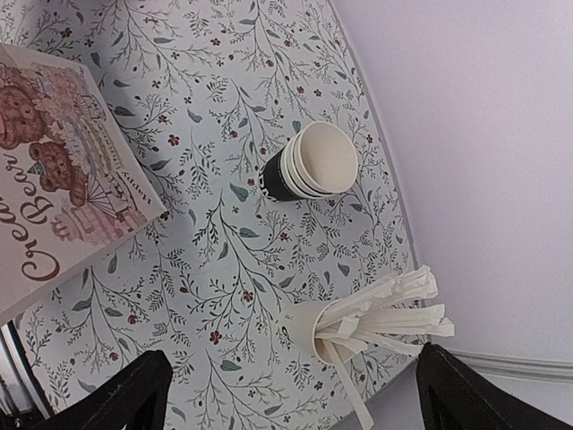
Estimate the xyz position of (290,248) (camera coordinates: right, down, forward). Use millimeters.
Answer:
(4, 55, 470)

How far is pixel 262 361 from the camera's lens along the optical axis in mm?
418

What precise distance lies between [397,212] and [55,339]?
25.16 inches

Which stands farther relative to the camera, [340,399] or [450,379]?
[340,399]

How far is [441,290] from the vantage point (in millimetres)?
612

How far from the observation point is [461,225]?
0.54 m

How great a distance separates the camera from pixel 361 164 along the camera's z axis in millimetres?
578

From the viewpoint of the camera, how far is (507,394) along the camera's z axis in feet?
0.18

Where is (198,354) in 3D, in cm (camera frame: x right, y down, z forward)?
(-12.1, 19.1, 37.2)

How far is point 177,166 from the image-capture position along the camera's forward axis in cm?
39.5

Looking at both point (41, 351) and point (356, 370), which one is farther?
point (356, 370)

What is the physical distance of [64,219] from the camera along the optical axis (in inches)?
7.23

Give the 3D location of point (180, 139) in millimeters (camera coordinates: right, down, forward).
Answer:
(-151, -103, 402)

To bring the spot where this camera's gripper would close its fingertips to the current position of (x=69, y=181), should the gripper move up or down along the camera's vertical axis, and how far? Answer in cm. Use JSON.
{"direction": "up", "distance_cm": 7.8}

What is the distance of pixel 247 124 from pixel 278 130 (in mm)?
56

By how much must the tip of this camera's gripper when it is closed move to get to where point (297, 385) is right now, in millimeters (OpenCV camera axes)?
(15, 226, 347)

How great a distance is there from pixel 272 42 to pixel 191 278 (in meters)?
0.43

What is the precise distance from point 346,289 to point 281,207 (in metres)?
0.19

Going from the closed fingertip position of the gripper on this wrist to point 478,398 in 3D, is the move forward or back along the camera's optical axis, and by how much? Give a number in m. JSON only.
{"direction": "back", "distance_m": 0.035}

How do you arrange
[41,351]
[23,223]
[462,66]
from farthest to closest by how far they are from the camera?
[462,66], [41,351], [23,223]

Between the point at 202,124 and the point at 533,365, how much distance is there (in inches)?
30.02

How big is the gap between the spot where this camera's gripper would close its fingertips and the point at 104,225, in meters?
0.21

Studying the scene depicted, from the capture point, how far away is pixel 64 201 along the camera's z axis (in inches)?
7.56

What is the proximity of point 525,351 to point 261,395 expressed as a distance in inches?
20.88

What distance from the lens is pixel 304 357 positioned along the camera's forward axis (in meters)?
0.46

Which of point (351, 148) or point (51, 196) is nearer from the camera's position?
point (51, 196)

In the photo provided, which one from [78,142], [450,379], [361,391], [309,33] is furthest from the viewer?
[309,33]
